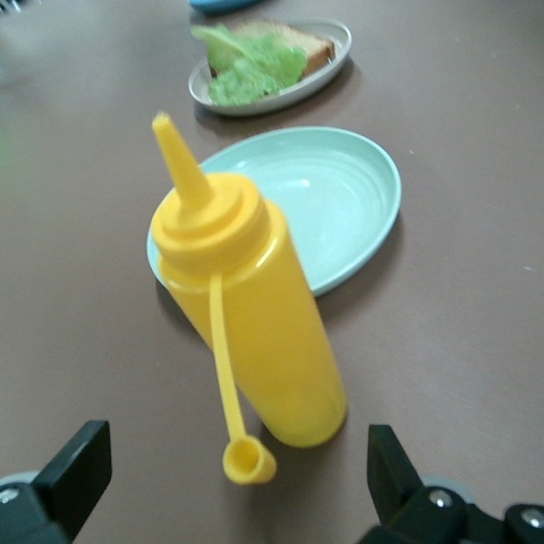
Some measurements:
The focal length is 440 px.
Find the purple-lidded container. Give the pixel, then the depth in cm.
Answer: I don't see any purple-lidded container in this image.
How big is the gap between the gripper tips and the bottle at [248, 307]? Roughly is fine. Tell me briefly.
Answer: From the fingertips, the distance to the bottle at [248, 307] comes to 5 cm.
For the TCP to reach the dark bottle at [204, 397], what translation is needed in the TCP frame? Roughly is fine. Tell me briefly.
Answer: I can't spot any dark bottle.
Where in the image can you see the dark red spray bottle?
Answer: I can't answer that: there isn't a dark red spray bottle in the photo.
